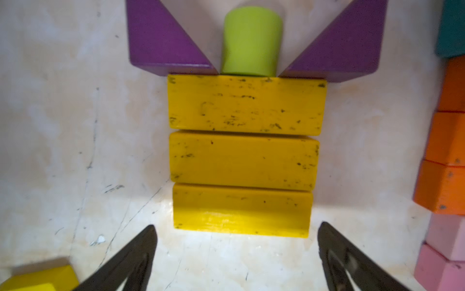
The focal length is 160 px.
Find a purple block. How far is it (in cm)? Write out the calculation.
Pixel: (341, 57)
Opposite edges: (324, 29), (369, 73)
Size in the image = √((369 - 324)² + (73 - 29)²) = 63 px
True size ≈ 2.8 cm
Distance = focal length · true size / size in the image = 160 · 2.8 / 63 = 7.1 cm
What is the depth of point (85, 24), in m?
0.107
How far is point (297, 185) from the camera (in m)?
0.099
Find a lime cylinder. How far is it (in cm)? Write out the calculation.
Pixel: (252, 24)
Opposite edges: (223, 39), (280, 42)
Size in the image = √((280 - 223)² + (42 - 39)²) = 57 px
True size ≈ 3.2 cm
Distance = focal length · true size / size in the image = 160 · 3.2 / 57 = 9.0 cm
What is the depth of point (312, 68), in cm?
7.8
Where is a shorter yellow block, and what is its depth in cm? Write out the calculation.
Pixel: (209, 208)
Opposite edges: (173, 206), (310, 215)
Size in the image = √((310 - 173)² + (215 - 206)²) = 137 px
True size ≈ 8.6 cm
Distance = focal length · true size / size in the image = 160 · 8.6 / 137 = 10.0 cm
